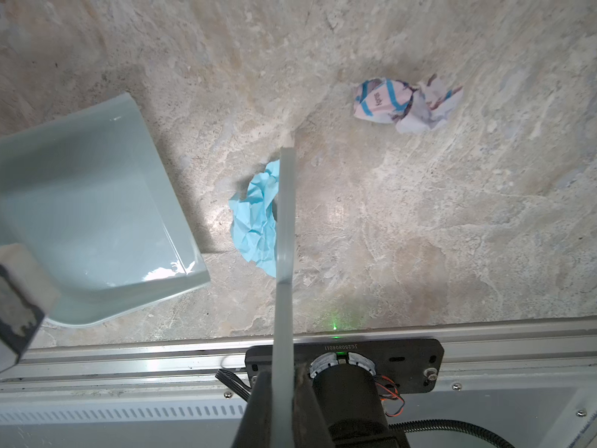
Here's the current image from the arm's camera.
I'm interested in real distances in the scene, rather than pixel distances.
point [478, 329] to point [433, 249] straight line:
9.2 centimeters
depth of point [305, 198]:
19.6 centimeters
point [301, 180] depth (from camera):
19.0 centimeters
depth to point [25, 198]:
17.1 centimeters
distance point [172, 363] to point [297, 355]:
14.0 centimeters
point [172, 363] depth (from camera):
26.1 centimeters
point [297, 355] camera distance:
26.7 centimeters
